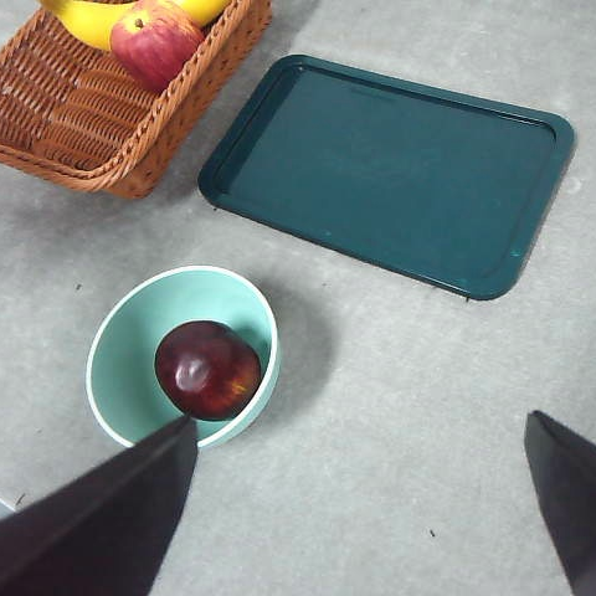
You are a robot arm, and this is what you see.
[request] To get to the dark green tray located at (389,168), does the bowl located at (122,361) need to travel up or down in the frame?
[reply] up
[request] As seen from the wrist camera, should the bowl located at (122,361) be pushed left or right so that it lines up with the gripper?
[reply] right
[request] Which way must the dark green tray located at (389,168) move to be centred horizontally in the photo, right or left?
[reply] left
